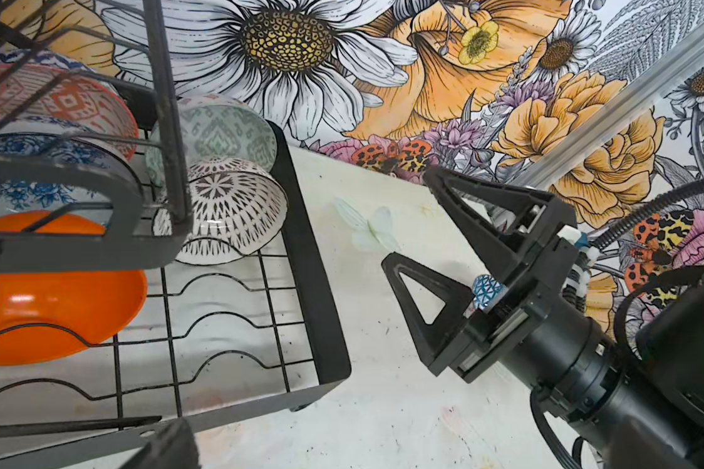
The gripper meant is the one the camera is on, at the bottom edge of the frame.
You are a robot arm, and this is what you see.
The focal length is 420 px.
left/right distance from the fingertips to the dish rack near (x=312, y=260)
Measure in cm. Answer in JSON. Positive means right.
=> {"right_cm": -9.6}
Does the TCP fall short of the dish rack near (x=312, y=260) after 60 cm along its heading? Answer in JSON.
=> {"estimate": false}
